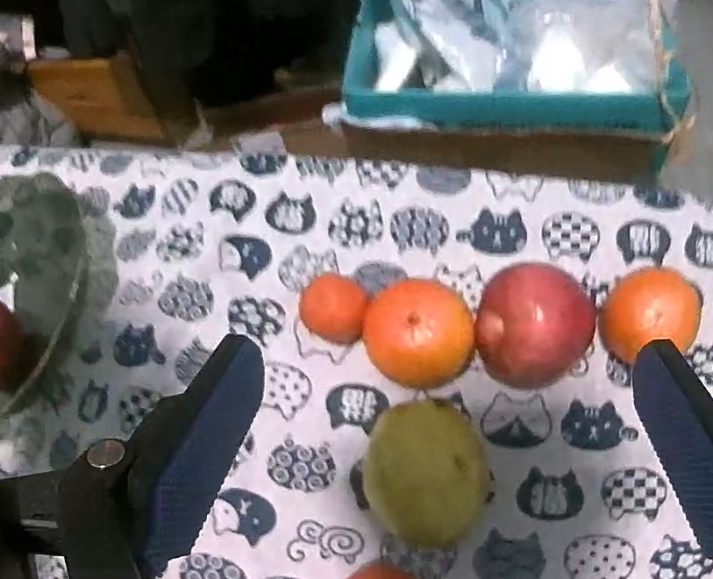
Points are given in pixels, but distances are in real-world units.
How far apart, point to point, are point (410, 117) and point (288, 296)? Roughly is fine.
About 24 centimetres, straight-line.
200 centimetres — is point (331, 82) closer than that to the camera?
Yes
Tell me the distance from the viewpoint to point (267, 147). Roughly is fine.
It's about 77 centimetres away.
Are the camera and point (360, 228) separated by more than 20 centimetres?
Yes
What's the straight distance from point (414, 300) over to point (512, 97)? Roughly is fine.
roughly 26 centimetres
Check whether the distance from the camera to point (414, 300) exceeds 10 centimetres.
Yes
What's the range from the camera to point (288, 296)? Roughly is fine.
38 centimetres from the camera.
is point (410, 117) closer than 80 centimetres to the camera
Yes
